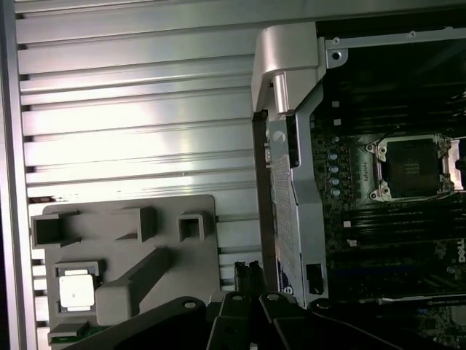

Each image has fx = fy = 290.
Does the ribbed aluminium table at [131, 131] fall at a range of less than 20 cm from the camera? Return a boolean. false
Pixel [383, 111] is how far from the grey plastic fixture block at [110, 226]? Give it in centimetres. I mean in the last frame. 35.6 cm
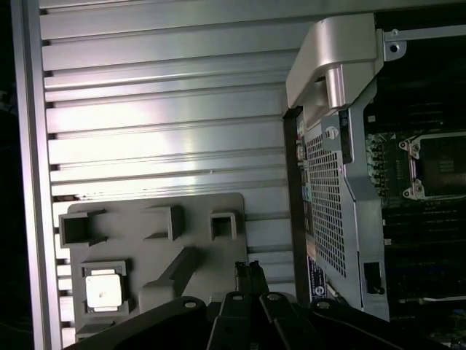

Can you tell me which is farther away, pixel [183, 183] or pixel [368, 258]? pixel [183, 183]
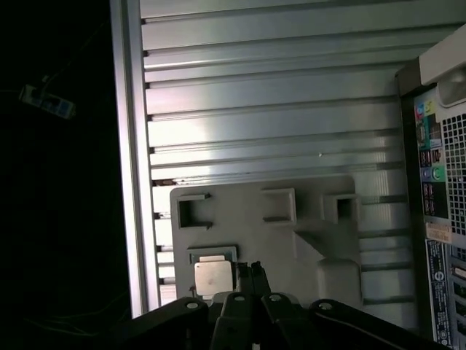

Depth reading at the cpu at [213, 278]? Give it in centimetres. 32.6 cm
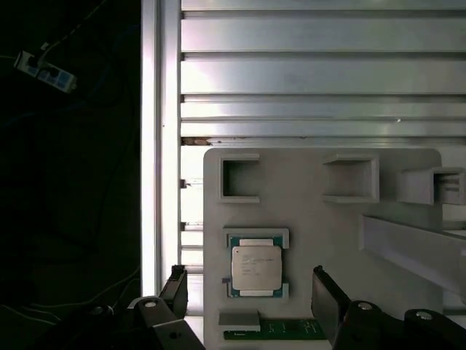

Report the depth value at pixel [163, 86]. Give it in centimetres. 27.3 cm
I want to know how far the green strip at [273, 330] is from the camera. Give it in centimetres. 24.5 cm
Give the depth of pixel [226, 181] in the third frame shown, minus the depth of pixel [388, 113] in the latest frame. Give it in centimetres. 8.0 cm
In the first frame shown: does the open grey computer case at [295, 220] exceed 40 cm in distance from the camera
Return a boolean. false
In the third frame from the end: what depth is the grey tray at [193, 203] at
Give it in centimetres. 35.1 cm
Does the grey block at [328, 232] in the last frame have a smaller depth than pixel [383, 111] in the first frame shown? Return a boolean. true
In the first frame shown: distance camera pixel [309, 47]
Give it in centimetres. 18.7 cm
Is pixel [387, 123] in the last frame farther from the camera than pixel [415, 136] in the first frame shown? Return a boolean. false
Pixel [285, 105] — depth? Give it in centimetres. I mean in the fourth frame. 26.9 cm
